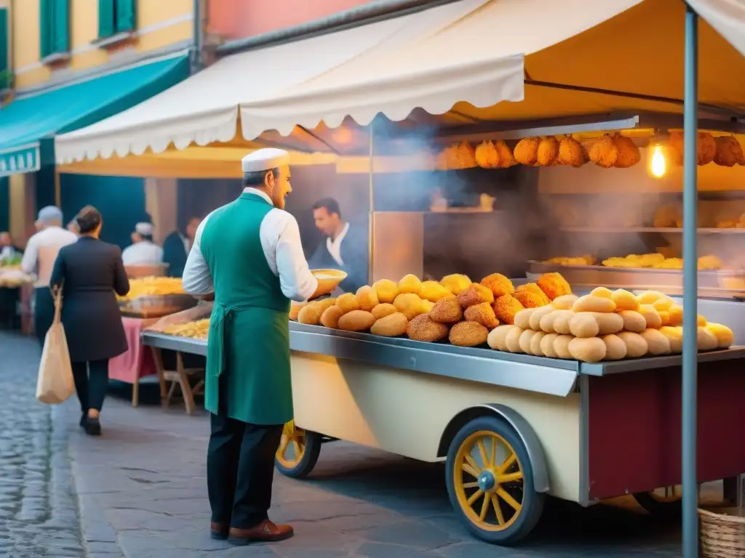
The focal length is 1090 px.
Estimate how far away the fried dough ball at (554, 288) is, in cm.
639.1
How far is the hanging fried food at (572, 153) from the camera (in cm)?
771.9
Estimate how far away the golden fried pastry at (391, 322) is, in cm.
635.5
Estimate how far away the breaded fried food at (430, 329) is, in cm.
607.8
